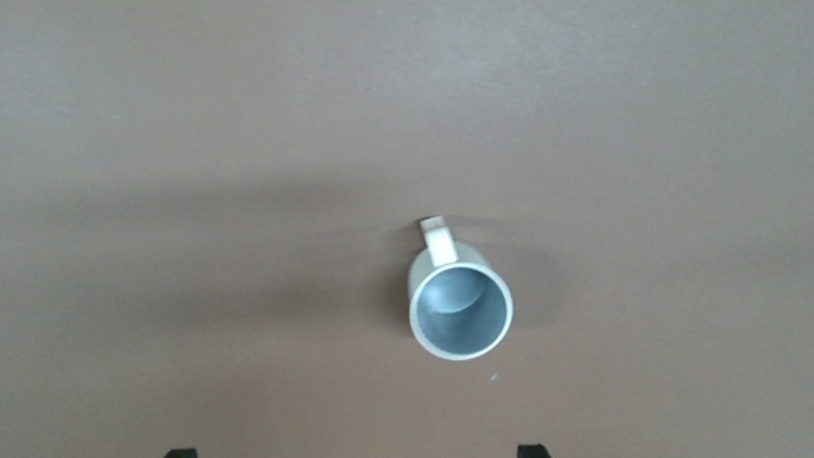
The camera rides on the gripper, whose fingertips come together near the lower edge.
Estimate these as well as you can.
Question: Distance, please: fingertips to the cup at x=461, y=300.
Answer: The separation between the fingertips and the cup at x=461, y=300 measures 0.352 m.

